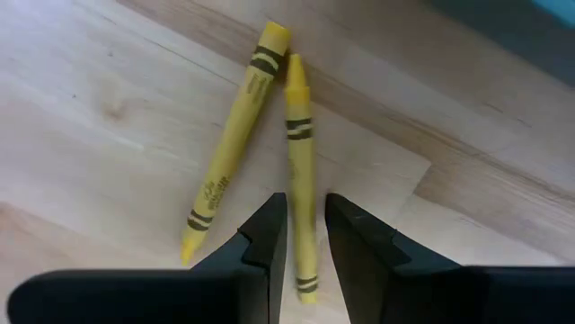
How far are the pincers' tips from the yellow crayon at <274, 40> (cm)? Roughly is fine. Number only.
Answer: 6
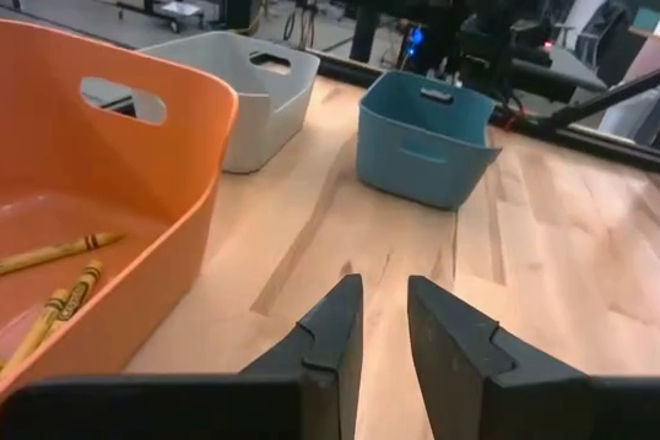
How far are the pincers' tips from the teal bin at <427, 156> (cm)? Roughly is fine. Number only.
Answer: 28
